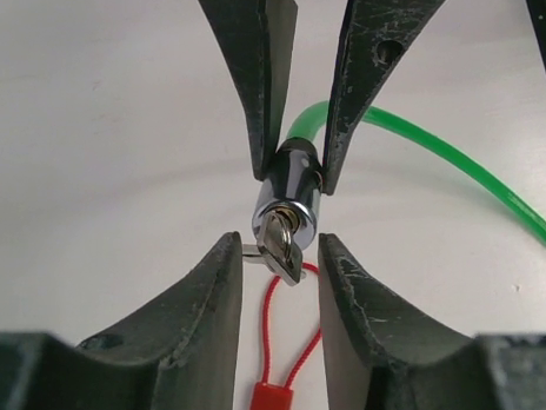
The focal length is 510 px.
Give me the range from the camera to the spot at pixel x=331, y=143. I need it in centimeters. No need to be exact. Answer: 17 centimeters.
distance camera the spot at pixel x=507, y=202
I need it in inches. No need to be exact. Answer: 17 inches.
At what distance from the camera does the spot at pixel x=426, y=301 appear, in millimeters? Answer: 442 millimeters.
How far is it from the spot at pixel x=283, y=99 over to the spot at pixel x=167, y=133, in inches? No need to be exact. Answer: 13 inches.
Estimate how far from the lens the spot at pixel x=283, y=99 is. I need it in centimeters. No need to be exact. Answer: 19 centimeters.
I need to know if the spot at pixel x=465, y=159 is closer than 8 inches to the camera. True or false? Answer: False.
